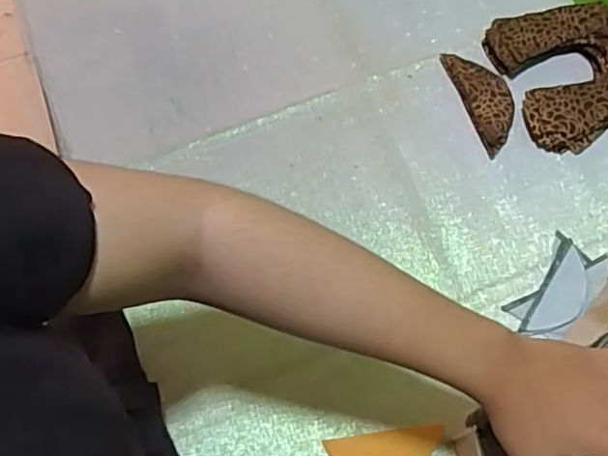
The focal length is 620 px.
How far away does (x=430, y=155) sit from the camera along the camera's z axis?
642mm

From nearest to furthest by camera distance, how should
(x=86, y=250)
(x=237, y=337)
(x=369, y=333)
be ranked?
(x=86, y=250), (x=369, y=333), (x=237, y=337)

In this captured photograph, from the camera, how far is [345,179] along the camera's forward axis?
63.6 centimetres

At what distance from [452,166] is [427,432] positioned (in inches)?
10.41

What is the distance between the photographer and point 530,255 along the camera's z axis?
0.600m

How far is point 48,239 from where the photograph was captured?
10.74 inches

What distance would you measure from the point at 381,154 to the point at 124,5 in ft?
1.147

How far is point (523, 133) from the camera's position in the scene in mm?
642

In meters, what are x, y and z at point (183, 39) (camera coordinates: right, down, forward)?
(-0.135, -0.213, 0.704)

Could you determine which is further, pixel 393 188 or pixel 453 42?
pixel 453 42

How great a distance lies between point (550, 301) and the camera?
57.5 centimetres

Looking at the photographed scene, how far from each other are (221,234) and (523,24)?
1.643ft

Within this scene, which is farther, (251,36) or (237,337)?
(251,36)

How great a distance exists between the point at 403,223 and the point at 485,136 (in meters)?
0.133

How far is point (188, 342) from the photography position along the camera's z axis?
1.899 feet

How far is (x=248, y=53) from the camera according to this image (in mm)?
691

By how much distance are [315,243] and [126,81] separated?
0.420m

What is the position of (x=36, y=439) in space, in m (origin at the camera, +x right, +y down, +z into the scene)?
(-0.103, 0.082, 0.252)

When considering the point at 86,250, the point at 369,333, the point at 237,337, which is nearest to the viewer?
the point at 86,250

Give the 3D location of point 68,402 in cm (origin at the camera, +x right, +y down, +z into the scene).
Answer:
(-9.9, 7.3, 27.2)

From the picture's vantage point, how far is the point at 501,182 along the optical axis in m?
0.630

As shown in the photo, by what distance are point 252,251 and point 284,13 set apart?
1.512ft
